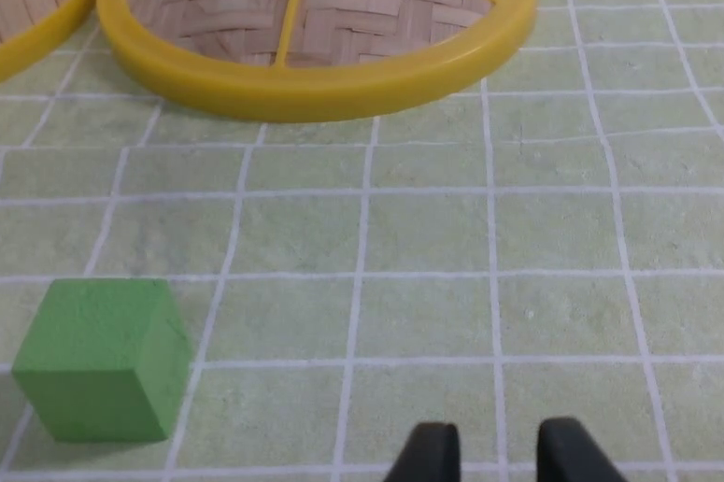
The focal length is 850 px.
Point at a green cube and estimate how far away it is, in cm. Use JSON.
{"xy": [101, 364], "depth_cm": 22.8}
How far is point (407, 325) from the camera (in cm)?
28.4
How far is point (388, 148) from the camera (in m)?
0.35
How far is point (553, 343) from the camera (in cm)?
27.9
